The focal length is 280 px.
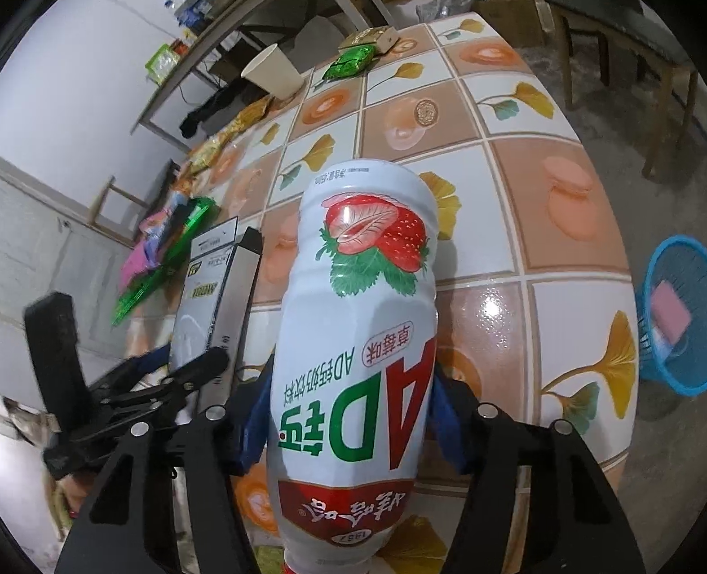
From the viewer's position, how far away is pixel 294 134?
283mm

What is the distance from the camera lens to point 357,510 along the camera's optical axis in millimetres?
68

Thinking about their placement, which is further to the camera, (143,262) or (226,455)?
(143,262)

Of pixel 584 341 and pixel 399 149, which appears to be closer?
pixel 584 341

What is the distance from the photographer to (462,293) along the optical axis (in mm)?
126

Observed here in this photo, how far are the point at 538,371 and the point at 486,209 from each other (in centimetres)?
8.7

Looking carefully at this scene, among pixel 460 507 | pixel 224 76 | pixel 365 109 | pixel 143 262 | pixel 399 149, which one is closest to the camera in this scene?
pixel 460 507

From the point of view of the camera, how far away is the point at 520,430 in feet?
0.228

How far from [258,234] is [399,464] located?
0.207 meters

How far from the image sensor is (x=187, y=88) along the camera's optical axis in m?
1.157

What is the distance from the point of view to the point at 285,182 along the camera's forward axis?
0.249 metres

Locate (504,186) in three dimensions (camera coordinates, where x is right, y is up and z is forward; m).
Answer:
(0.085, 0.057, 0.133)

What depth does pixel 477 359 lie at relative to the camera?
112 millimetres

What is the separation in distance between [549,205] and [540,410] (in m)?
0.103

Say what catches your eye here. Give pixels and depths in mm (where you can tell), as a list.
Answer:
- white strawberry drink bottle [361, 286]: 88 mm
- blue basket [675, 318]

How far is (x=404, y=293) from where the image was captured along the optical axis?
0.299 ft

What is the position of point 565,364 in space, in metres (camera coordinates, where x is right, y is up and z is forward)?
(0.093, -0.033, 0.091)

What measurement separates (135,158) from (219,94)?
753 millimetres
